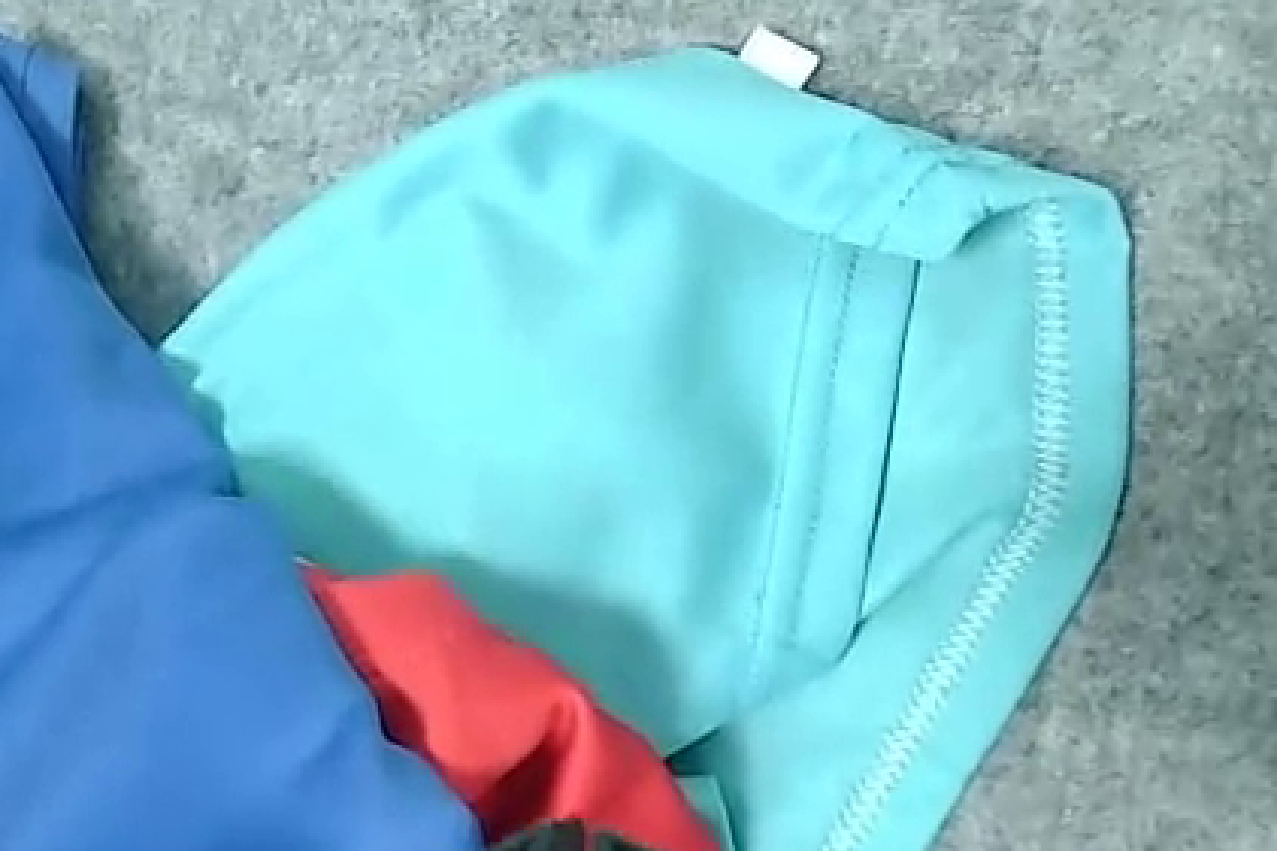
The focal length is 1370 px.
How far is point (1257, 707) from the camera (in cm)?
22.4
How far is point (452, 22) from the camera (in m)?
0.235
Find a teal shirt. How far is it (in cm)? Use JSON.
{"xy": [727, 374], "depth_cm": 22.2}
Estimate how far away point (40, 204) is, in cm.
23.1
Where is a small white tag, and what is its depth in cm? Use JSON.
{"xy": [770, 49], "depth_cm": 22.4}
